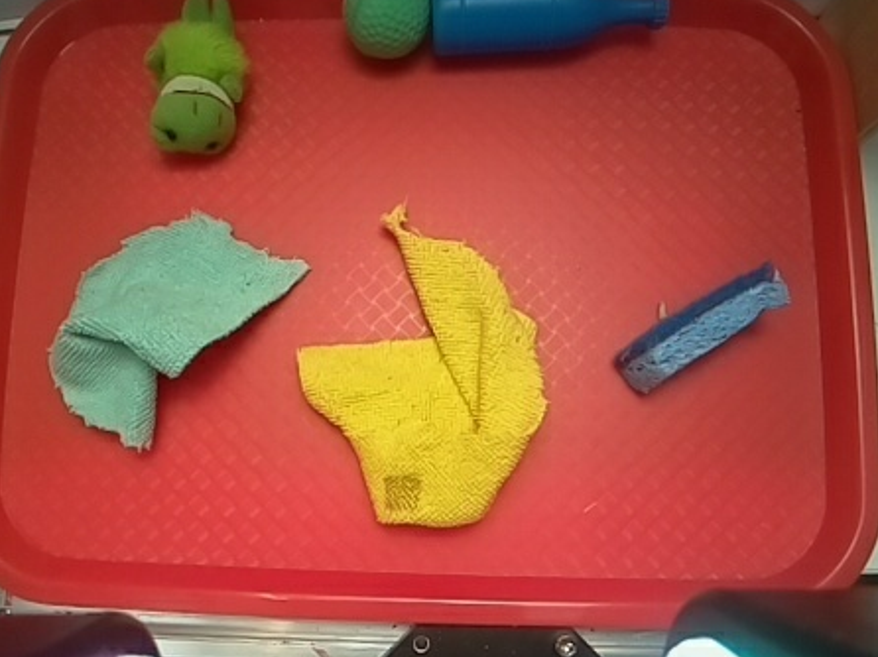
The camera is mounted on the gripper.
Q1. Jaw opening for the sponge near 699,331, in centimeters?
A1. 2 centimeters

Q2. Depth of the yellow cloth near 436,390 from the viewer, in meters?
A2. 0.28 meters

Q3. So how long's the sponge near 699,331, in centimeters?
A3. 7 centimeters

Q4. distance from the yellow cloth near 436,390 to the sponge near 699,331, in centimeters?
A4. 11 centimeters

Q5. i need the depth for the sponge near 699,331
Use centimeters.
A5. 26 centimeters

